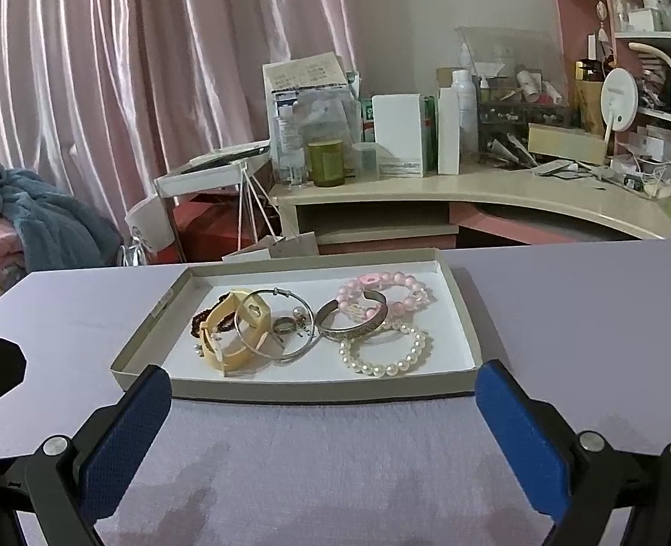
### I want to know how far point (x=107, y=498) is from the cluttered cream desk at (x=444, y=183).
~78.5 cm

### the depth at the cluttered cream desk at (x=444, y=183)?
~75.1 cm

### Please report the distance between the lens and point (x=172, y=428).
~24.2 cm

### What distance is the shallow grey cardboard tray at (x=146, y=345) from the camera at?
~31.7 cm

### Tell me the depth offset from point (x=107, y=498) to point (x=551, y=33).
~78.5 cm

### Give the depth of point (x=41, y=342) relative to the camera.
~35.0 cm

### Need depth of point (x=279, y=464) from the camera.
~21.3 cm

### How far does the camera sit from point (x=371, y=73)?
~97.7 cm

